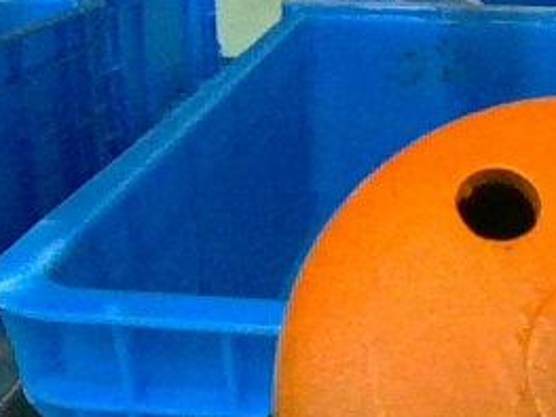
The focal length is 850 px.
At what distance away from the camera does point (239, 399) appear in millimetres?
216

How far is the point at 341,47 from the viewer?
0.59 metres

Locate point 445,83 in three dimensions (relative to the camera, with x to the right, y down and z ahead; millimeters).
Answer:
(118, -88, 591)

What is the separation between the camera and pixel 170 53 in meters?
0.90

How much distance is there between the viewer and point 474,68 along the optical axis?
58.4cm

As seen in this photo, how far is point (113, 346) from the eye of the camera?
0.22 metres

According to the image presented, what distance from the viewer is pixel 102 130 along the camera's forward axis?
0.69 m

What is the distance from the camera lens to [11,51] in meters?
0.53

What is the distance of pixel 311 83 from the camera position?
1.975 feet

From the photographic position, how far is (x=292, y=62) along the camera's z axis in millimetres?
559
